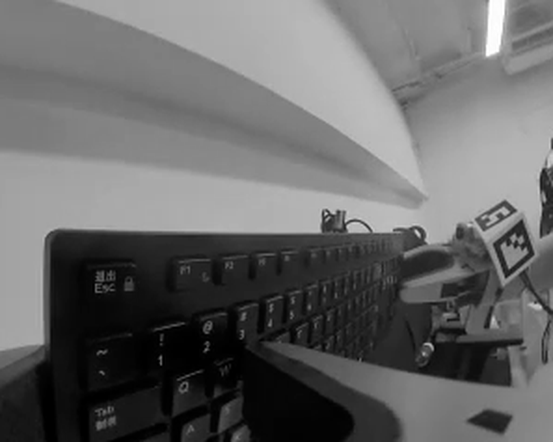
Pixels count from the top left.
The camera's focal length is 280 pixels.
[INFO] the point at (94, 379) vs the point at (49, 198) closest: the point at (94, 379)
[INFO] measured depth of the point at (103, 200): 0.382m
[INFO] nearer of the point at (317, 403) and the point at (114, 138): the point at (317, 403)
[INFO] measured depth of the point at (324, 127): 0.893m
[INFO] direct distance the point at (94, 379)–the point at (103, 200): 0.389m
